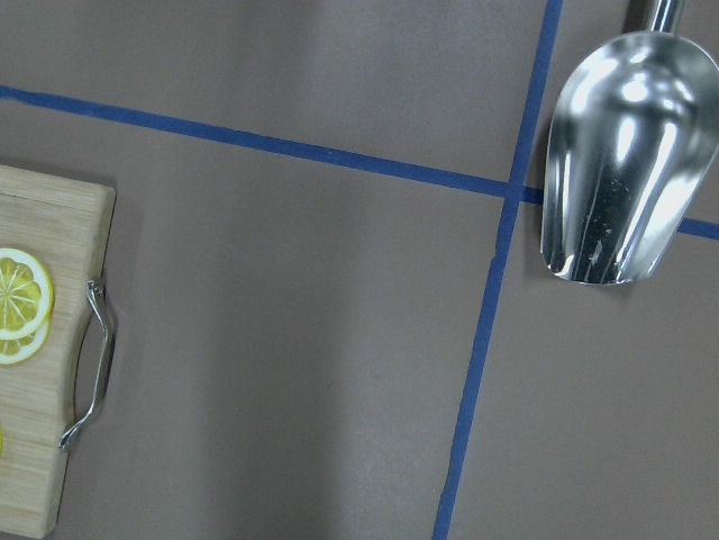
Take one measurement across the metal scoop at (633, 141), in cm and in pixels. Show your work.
Physical span ≈ 14.5 cm
Endpoints: (623, 282), (641, 32)
Span in pixels = √((641 - 623)² + (282 - 32)²) = 251 px
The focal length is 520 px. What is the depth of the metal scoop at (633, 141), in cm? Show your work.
Depth = focal length × physical span / span in pixels = 520 × 14.5 / 251 = 30.0 cm
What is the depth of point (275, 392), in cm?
35.1
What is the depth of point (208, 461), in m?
0.354
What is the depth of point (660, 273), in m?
0.336
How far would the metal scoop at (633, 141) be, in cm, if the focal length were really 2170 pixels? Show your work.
Depth = focal length × physical span / span in pixels = 2170 × 14.5 / 251 = 125.4 cm
